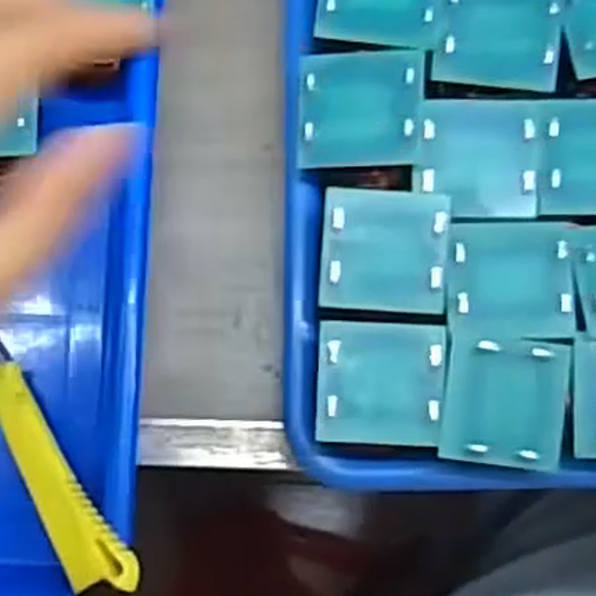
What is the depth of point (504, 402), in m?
0.334
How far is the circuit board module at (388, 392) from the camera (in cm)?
33.9
